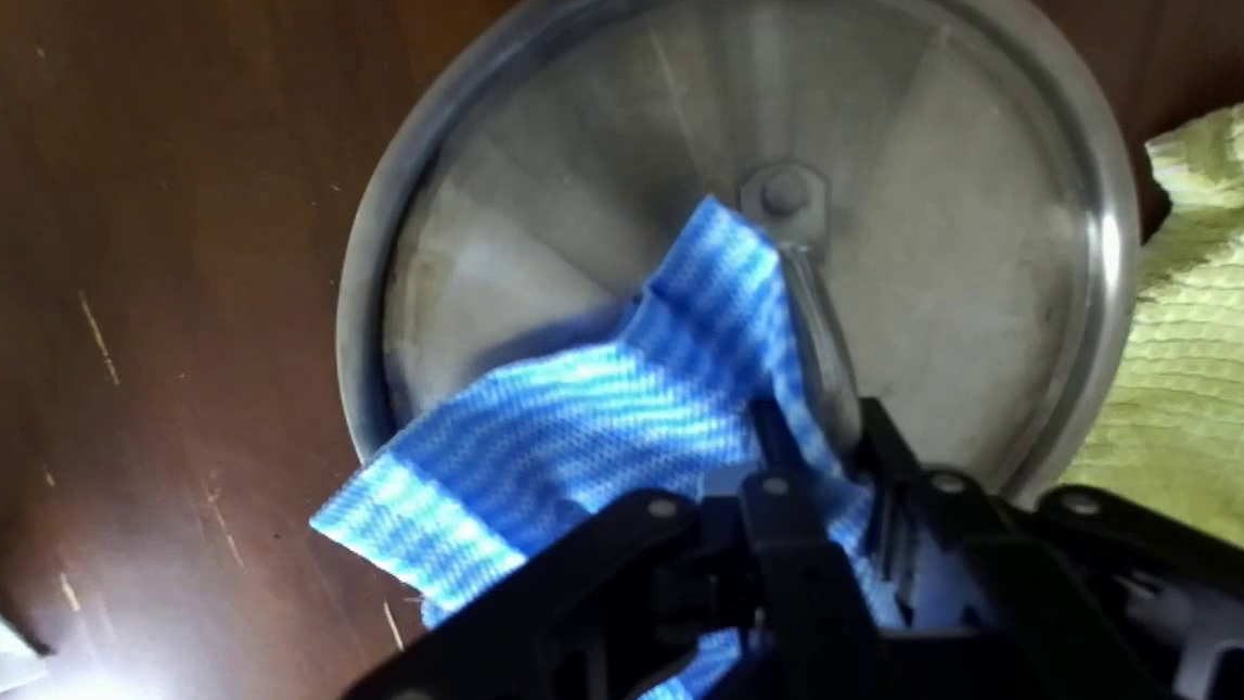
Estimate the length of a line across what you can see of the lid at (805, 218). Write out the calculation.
True size ~ 19.8 cm
Edges: (365, 196), (1137, 235)
Size in pixels = sqrt((1137 - 365)**2 + (235 - 196)**2) = 773 px
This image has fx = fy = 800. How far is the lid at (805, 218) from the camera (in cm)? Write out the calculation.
Depth = focal length * true size / size in pixels = 800 * 19.8 / 773 = 20.5 cm
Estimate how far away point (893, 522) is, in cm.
13.4
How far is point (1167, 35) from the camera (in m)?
0.310
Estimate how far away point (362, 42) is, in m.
0.264
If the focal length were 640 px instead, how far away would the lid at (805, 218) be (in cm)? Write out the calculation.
Depth = focal length * true size / size in pixels = 640 * 19.8 / 773 = 16.4 cm
